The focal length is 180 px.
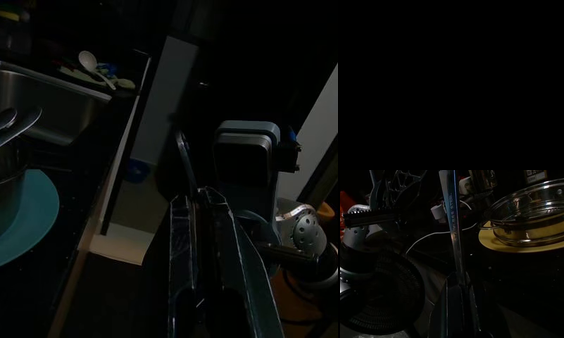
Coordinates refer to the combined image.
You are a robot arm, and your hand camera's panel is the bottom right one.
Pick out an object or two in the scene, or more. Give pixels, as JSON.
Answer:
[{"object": "handle", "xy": [453, 229]}]

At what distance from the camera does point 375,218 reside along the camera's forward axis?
0.16 metres

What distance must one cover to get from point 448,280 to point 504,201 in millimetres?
295

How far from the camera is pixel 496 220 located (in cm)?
27.4

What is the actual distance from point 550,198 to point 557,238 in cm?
12.1

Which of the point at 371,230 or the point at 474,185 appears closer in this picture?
the point at 371,230

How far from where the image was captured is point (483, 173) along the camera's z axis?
56.5cm

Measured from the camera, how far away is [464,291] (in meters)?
0.08

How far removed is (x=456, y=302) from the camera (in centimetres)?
7.4

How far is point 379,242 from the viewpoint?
281mm

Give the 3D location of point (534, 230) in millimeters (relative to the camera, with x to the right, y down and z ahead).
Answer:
(112, -32, 242)

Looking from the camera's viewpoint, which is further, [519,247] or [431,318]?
[519,247]

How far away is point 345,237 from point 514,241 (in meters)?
0.25

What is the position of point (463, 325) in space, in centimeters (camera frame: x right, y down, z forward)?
(0.4, 2.6, 6.6)

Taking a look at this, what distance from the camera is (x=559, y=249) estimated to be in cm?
24.8

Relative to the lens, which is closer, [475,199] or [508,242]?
[508,242]

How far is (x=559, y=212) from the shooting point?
217 millimetres

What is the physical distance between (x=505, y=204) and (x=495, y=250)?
0.345ft
